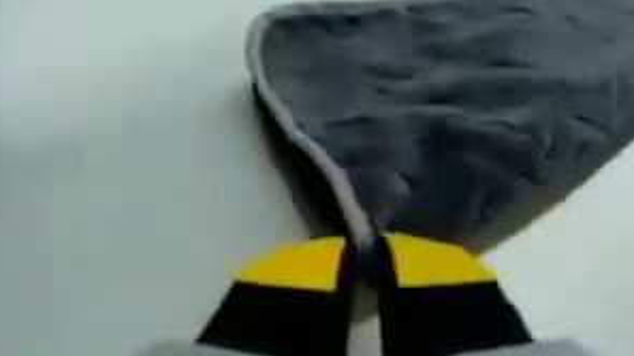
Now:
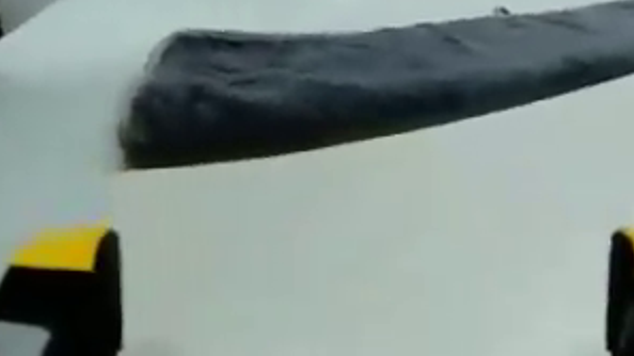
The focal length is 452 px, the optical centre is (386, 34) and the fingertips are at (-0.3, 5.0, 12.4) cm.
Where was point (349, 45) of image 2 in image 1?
[503, 11]
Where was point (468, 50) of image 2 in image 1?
[617, 5]
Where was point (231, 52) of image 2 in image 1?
[358, 36]
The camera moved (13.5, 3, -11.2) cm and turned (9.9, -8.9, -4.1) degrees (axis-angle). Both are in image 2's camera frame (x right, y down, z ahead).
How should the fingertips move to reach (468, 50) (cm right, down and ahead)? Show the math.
In image 1: (617, 5)
Lens distortion: too large to triangulate
Depth ≈ 36.2 cm
Right of the camera = (x - centre x) × depth / focal length = (468 - 386) × 36.2 / 452 = 6.6 cm
Down from the camera = (y - centre y) × depth / focal length = (50 - 34) × 36.2 / 452 = 1.3 cm
Offset = (right, down, depth) - fingertips = (6.6, 1.3, 36.2) - (-0.3, 5.0, 12.4) = (6.9, -3.7, 23.8) cm
Would the fingertips close on that exact spot? no
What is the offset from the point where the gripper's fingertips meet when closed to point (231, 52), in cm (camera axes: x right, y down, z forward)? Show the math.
In image 1: (358, 36)
Lens distortion: small
Without the rotation = (358, 36) rotated by (-9.9, 8.9, 4.1) degrees = (426, 116)
Parallax in x = 426 - 231 = 195 px
Pixels from centre = 426 - 386 = 40 px
Depth = (focal length × move right - pixels from centre × move ahead) / parallax = (452 × 13.5 - 40 × (-11.2)) / 195 = (6102 - (-448)) / 195 = 6550 / 195 = 33.6 cm
Right of the camera ≈ -12.1 cm
Down from the camera ≈ 1.4 cm
Offset = (right, down, depth) - fingertips = (-12.1, 1.4, 33.6) - (-0.3, 5.0, 12.4) = (-11.8, -3.6, 21.2) cm
Would the fingertips close on that exact spot? no
